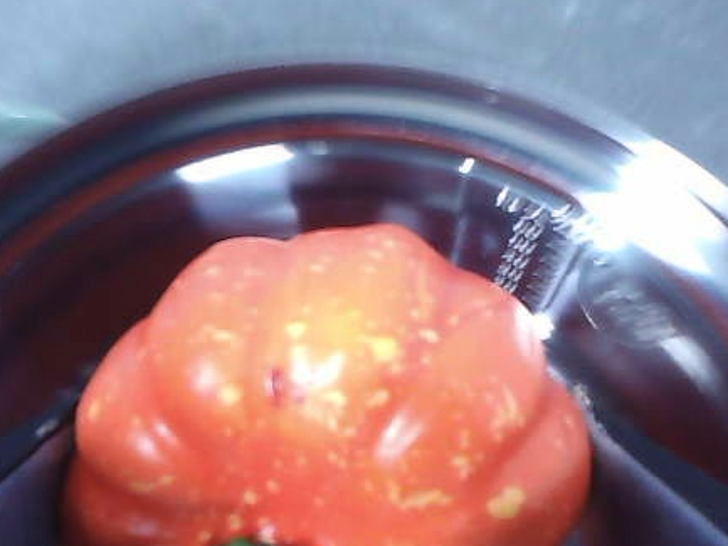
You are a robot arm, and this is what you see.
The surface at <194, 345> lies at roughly 10.0 centimeters from the camera.
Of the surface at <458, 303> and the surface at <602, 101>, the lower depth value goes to the surface at <458, 303>.
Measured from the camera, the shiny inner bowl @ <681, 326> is 19.1 centimeters away.
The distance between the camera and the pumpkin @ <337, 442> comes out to 9.3 centimeters.
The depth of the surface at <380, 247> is 11.2 centimeters.
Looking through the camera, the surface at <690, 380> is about 19.4 centimeters away.
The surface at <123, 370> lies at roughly 10.9 centimeters from the camera.
